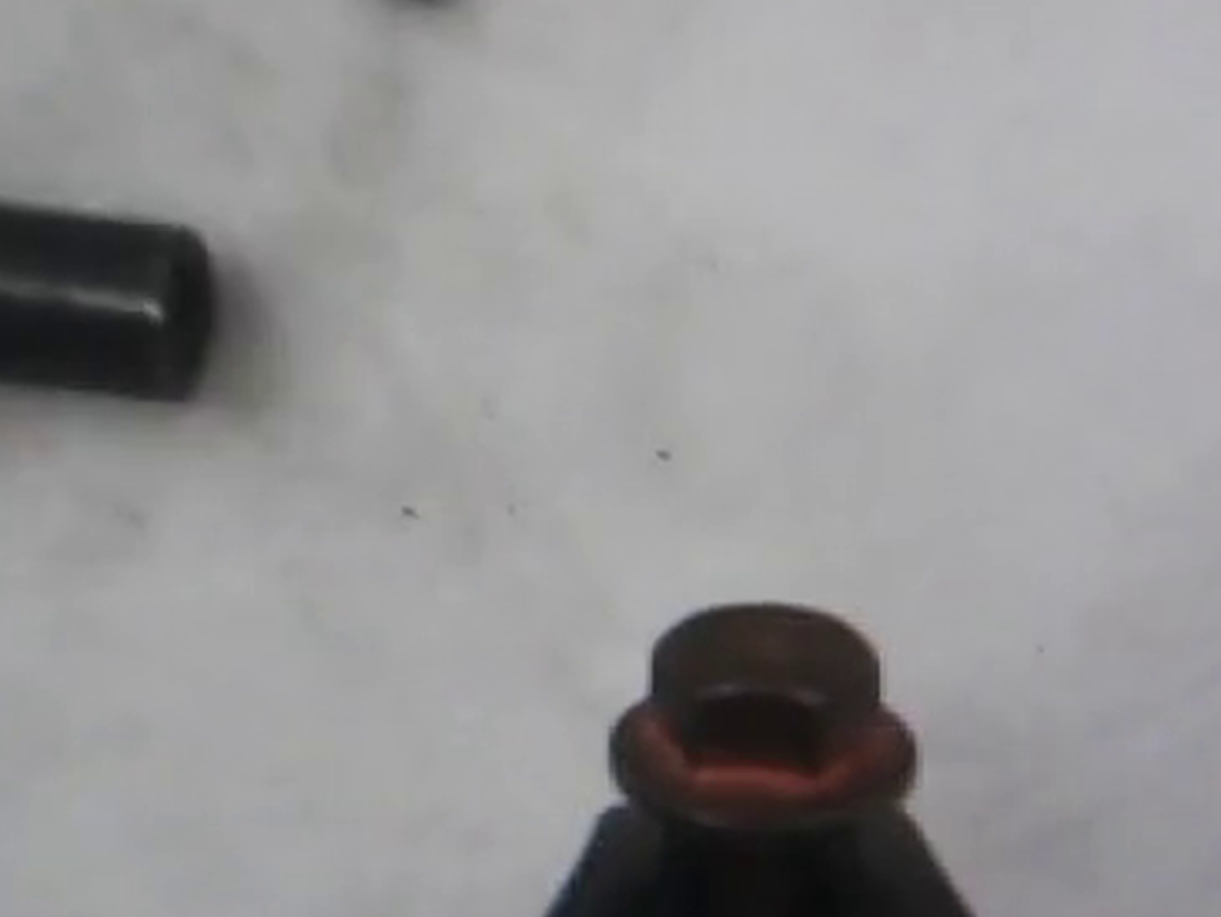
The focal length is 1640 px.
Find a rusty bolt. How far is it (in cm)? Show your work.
Position in the image: (757, 731)
Opposite edges: (623, 717), (894, 717)
Size in the image = 894 - 623 = 271 px
Physical size: about 1.9 cm
Distance = focal length * physical size / size in the image = 1640 * 1.9 / 271 = 11.5 cm
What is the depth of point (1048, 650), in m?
0.19
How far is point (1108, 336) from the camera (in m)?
0.19
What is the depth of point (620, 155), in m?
0.18
